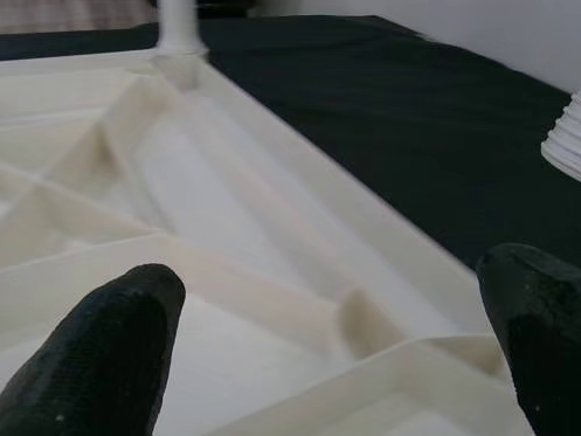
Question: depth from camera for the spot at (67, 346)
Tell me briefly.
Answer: About 2.7 in.

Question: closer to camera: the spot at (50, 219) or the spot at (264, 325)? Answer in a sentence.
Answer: The spot at (264, 325) is nearer the lens.

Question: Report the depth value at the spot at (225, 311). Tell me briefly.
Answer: Depth: 8.1 in.

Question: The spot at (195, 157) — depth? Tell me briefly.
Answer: Roughly 12.7 in.

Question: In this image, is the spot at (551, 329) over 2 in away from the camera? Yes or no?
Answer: Yes

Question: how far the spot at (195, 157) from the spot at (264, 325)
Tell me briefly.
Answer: Just about 6.2 in.

